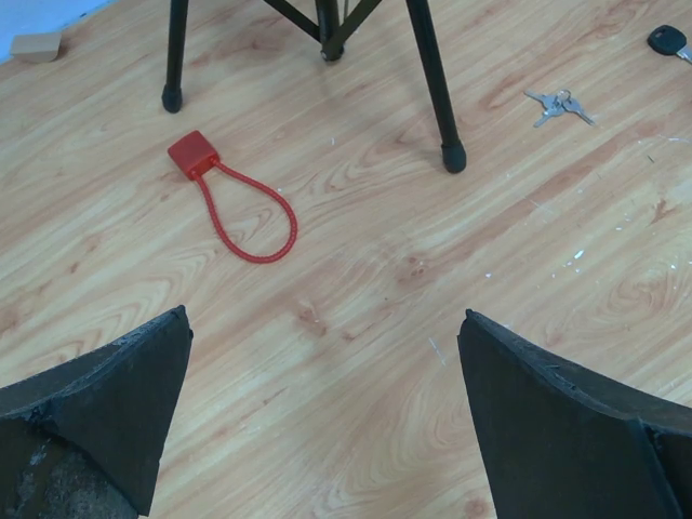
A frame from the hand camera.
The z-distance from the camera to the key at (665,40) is 0.404 metres.
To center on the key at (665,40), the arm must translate right.
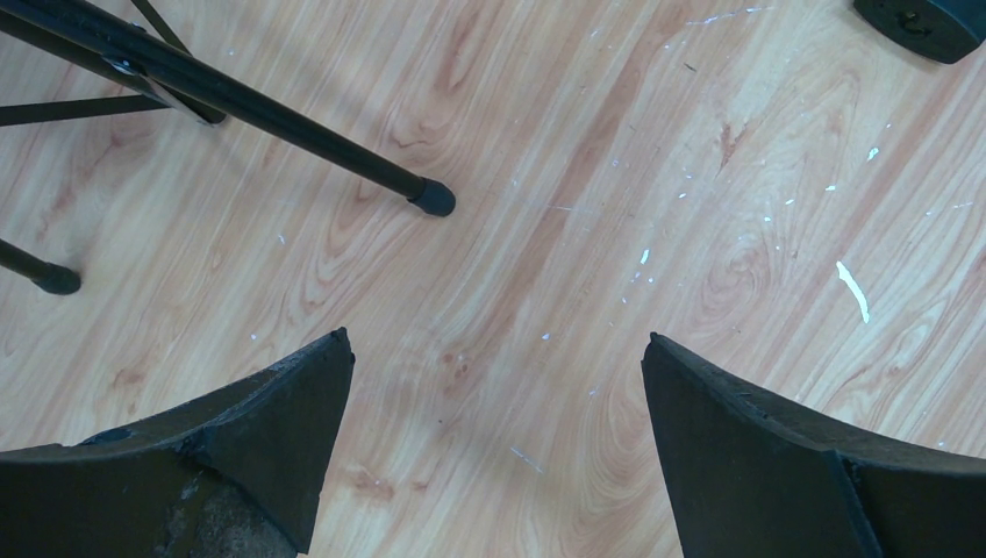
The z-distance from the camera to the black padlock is 0.234 metres.
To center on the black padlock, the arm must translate right.
